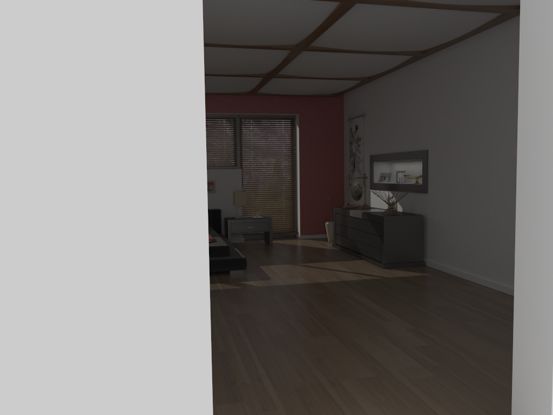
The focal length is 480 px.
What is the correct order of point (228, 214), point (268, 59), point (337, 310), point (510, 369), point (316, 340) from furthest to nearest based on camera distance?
point (228, 214) → point (268, 59) → point (337, 310) → point (316, 340) → point (510, 369)

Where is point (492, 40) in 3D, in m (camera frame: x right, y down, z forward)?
(2.01, -1.56, 4.47)

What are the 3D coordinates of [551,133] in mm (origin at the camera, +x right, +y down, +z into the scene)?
(959, -257, 1669)

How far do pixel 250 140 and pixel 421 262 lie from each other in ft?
12.0

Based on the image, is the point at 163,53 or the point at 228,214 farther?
the point at 228,214

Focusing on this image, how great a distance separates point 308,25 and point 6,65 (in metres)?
3.15

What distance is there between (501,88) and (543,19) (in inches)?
115

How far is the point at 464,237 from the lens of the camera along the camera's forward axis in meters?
4.98

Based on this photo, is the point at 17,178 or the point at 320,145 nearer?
the point at 17,178

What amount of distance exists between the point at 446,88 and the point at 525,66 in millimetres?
3640

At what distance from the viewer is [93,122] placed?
130cm

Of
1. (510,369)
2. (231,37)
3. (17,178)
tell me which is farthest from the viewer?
(231,37)

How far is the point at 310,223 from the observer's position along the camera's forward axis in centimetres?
817

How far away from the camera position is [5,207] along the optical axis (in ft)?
4.14

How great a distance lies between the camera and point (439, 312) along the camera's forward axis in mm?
3828

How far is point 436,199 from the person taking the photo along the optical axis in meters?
5.48

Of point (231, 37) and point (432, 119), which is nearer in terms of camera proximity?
point (231, 37)

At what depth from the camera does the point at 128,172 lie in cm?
133

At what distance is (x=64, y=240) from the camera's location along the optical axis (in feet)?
4.26

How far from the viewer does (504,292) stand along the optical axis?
4381 millimetres

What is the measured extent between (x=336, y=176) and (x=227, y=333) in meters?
5.21

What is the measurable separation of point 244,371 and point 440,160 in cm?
363

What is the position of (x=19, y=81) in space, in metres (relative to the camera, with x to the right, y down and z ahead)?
(-0.67, -0.33, 1.25)
